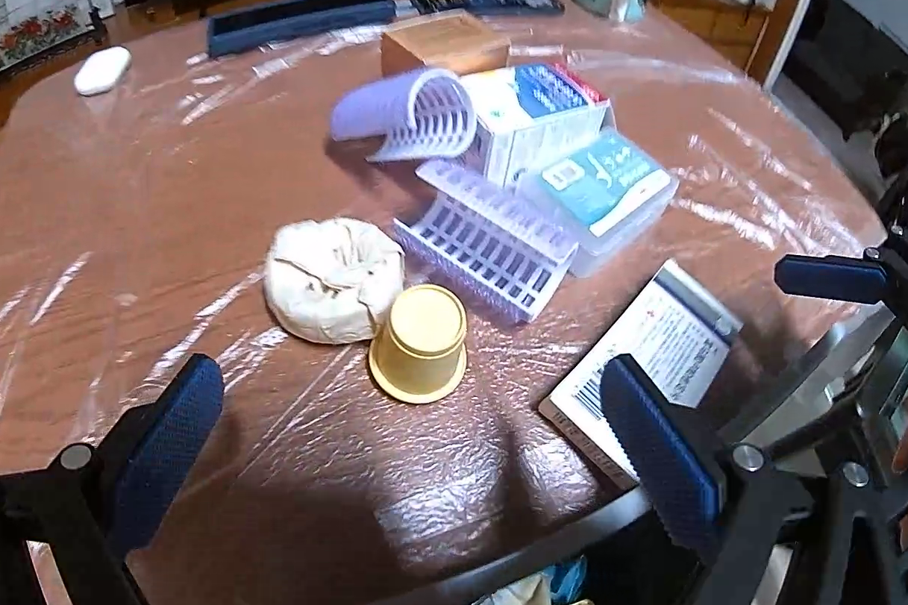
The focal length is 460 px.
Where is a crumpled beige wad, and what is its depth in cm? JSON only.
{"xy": [332, 277], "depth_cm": 17.1}
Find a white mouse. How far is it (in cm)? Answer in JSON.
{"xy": [102, 70], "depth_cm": 30.1}
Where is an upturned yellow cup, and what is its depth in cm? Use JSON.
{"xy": [419, 344], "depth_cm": 13.9}
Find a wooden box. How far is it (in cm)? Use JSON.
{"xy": [444, 49], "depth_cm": 21.9}
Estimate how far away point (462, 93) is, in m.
0.194
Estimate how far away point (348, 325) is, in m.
0.172
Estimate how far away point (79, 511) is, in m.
0.049
